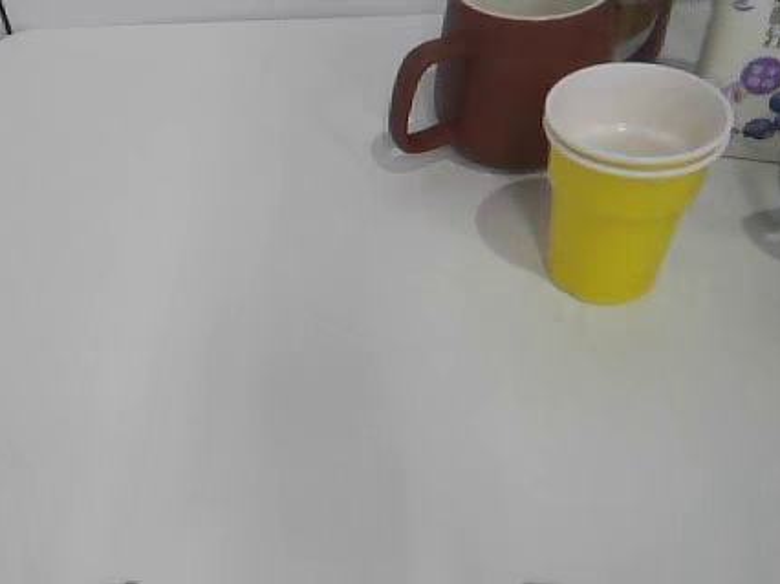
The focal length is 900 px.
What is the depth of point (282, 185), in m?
0.49
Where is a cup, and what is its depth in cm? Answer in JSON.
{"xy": [636, 132], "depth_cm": 39.4}
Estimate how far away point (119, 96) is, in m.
0.56
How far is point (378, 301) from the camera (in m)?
0.42
